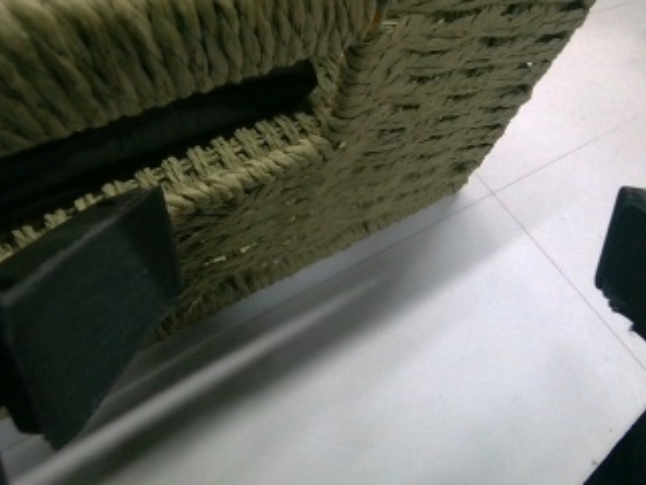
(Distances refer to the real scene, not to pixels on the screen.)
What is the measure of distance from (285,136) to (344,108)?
0.314 feet

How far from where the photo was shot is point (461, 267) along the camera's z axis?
0.181 m

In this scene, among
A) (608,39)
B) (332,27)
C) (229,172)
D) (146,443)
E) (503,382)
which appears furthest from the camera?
(608,39)

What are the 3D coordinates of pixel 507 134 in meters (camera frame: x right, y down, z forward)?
(0.100, -0.058, 0.229)

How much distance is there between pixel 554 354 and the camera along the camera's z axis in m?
0.168

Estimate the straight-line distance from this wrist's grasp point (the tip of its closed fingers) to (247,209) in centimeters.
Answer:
3.5

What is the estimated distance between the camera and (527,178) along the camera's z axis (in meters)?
0.215

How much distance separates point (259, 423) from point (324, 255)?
63 mm

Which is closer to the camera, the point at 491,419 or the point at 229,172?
the point at 229,172

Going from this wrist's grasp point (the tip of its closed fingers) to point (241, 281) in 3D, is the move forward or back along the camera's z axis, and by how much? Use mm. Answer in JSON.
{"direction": "forward", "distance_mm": 41}

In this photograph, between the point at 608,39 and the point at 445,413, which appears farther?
the point at 608,39

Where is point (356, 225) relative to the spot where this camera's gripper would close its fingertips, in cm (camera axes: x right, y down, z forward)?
(0.0, -0.2, 6.0)

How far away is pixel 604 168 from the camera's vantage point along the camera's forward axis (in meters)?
0.231

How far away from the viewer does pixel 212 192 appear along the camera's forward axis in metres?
0.099

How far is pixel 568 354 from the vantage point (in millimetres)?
169

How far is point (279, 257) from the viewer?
0.154m

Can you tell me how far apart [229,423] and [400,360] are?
2.41 inches

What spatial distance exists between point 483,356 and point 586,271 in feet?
0.241

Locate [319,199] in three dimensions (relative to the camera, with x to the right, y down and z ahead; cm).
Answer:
(-0.1, -1.4, 14.4)

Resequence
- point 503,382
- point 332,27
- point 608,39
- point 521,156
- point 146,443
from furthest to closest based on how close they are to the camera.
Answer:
point 608,39 > point 521,156 > point 503,382 > point 146,443 > point 332,27

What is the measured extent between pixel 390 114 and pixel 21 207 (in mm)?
122

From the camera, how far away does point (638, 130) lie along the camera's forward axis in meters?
0.255

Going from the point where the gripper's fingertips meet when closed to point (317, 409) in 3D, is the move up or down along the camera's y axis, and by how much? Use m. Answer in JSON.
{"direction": "down", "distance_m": 0.059}

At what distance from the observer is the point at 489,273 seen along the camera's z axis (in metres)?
0.182

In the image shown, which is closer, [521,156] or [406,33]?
[406,33]

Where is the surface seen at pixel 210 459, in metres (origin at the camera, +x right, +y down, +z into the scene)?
(-0.033, 0.064, 0.131)

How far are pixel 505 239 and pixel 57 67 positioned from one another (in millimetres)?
180
